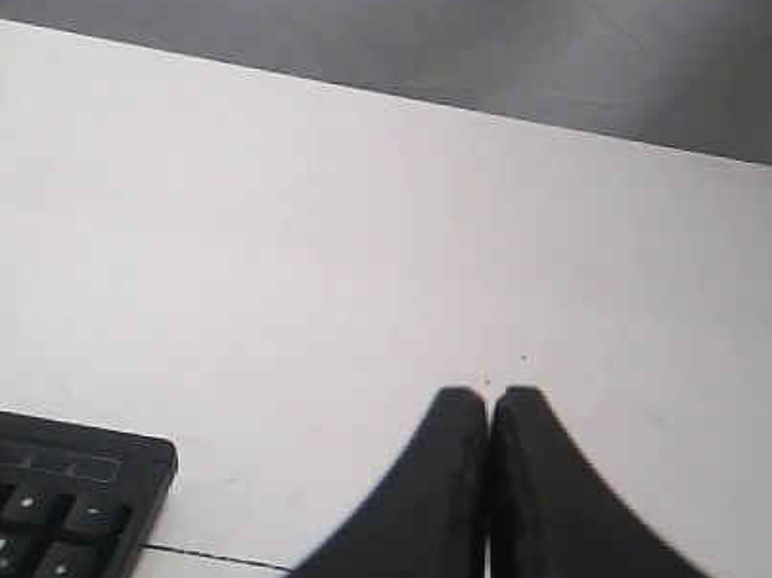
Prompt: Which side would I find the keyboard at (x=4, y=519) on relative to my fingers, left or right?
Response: left

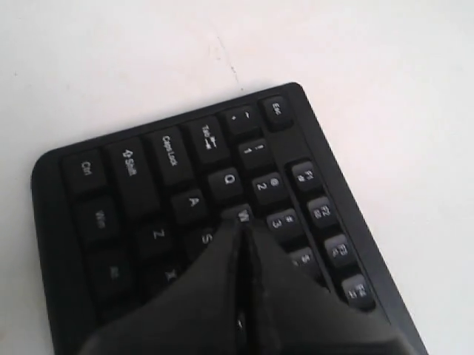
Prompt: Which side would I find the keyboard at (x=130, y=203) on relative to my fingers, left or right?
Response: left

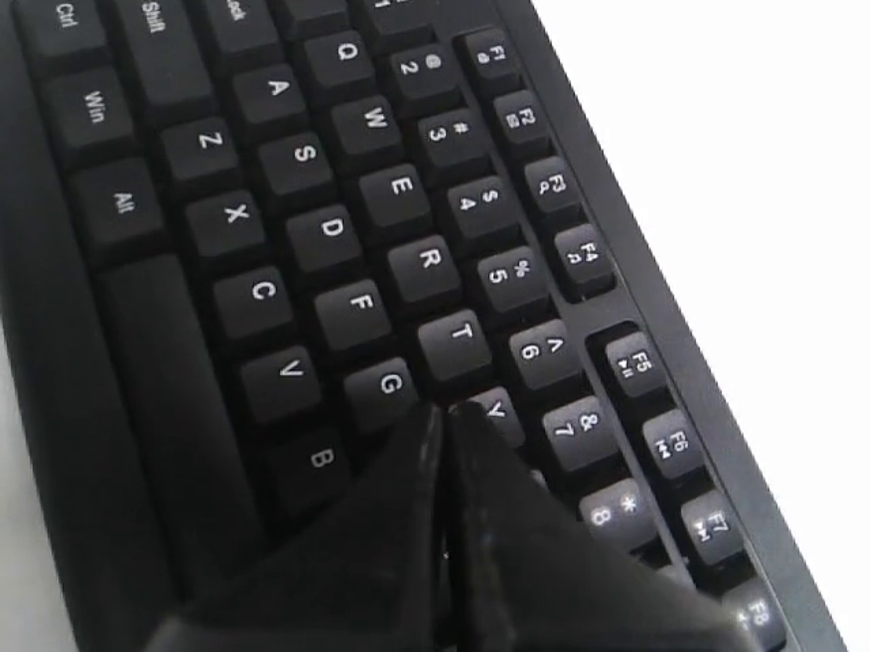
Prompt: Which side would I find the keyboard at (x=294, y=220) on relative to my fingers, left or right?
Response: left

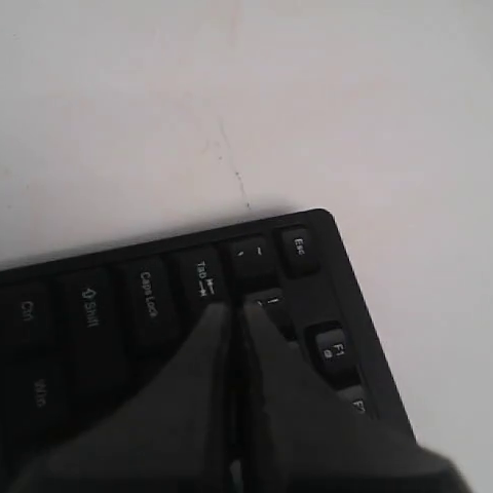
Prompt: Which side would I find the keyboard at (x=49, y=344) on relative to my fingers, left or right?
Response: left

